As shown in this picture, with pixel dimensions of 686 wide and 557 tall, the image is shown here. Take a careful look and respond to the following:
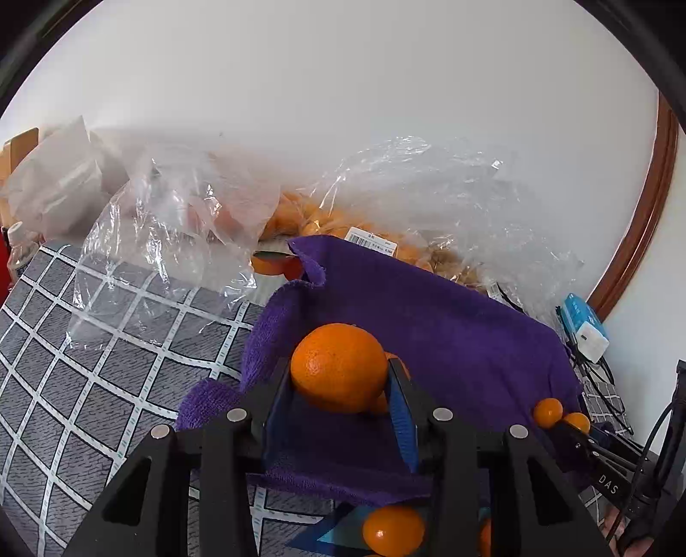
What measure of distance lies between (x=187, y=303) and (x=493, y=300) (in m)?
0.304

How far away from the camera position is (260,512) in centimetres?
9.6

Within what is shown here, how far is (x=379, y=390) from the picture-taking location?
10.5 cm

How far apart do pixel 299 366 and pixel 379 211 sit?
25.5 centimetres

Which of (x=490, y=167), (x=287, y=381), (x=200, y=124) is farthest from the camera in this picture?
(x=200, y=124)

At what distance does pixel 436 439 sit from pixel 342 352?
0.050m

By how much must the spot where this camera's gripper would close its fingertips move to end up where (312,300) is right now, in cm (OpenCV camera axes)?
(-1.9, -3.2, 6.0)

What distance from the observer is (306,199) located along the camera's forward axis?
295 mm

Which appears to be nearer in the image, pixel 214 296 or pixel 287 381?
pixel 287 381

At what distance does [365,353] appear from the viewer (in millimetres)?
105

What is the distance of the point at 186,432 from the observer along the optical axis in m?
0.066

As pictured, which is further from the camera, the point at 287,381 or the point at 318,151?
the point at 318,151

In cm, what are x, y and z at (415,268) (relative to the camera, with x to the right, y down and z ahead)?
(7.8, -2.9, 25.8)

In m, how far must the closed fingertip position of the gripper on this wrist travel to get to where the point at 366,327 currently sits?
0.091

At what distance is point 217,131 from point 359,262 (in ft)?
0.957

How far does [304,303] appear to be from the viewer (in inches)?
7.14

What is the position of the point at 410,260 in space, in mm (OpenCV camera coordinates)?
(81, -42, 288)

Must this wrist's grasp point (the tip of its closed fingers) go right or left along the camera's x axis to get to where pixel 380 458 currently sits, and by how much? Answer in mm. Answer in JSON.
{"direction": "right", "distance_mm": 25}

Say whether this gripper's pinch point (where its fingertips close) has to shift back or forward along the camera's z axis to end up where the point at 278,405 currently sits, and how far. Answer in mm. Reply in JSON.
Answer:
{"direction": "back", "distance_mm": 47}

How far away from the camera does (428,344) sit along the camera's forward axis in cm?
22.5

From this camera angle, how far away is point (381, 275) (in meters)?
0.251

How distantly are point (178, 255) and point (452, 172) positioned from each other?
1.040ft

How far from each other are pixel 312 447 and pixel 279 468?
1.51 inches

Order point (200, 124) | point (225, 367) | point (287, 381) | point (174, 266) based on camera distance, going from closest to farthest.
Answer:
point (287, 381) → point (225, 367) → point (174, 266) → point (200, 124)

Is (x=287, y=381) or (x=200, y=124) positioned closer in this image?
(x=287, y=381)

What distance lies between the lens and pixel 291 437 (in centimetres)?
12.8

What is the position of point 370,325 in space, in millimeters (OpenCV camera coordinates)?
(27, 24, 221)
